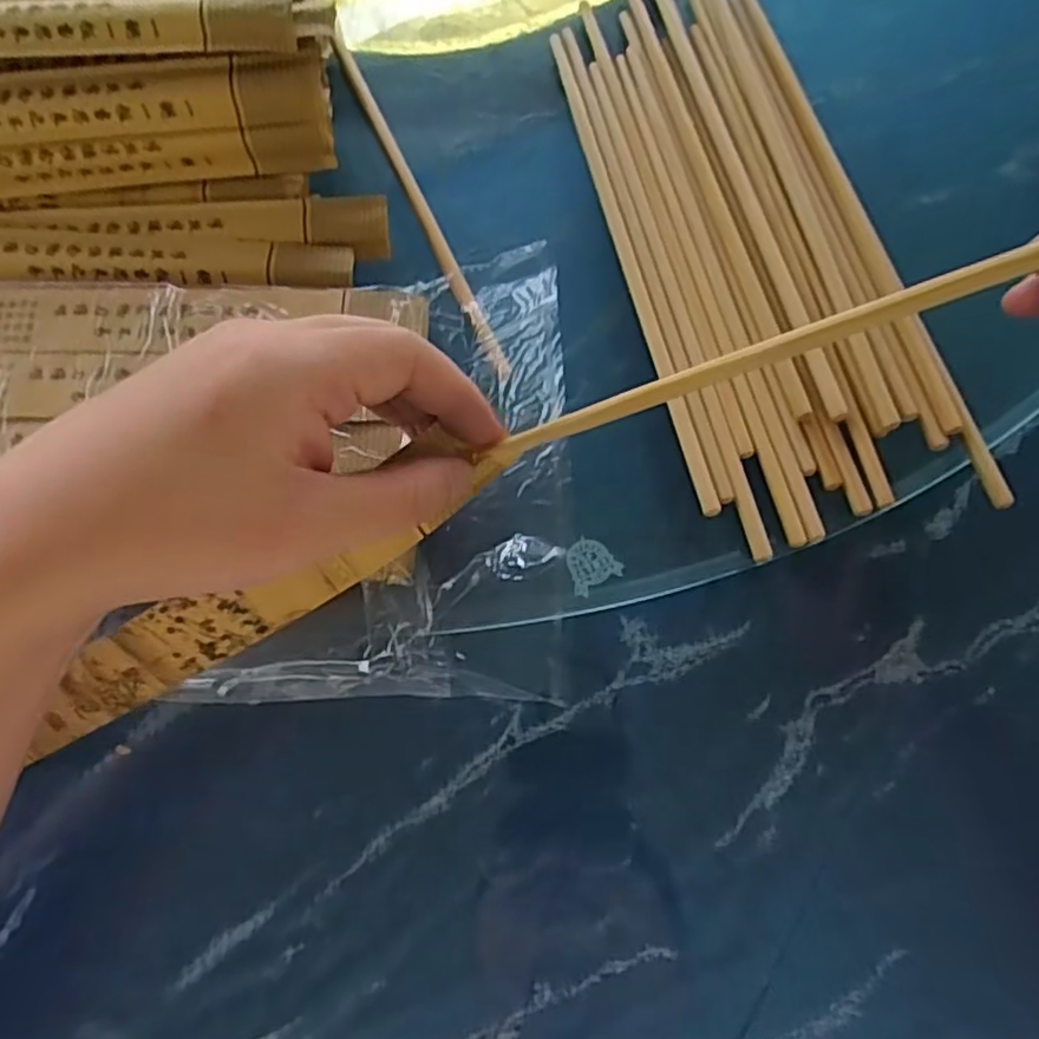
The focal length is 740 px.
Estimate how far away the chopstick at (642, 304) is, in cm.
33.4
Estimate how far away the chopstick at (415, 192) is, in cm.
34.4
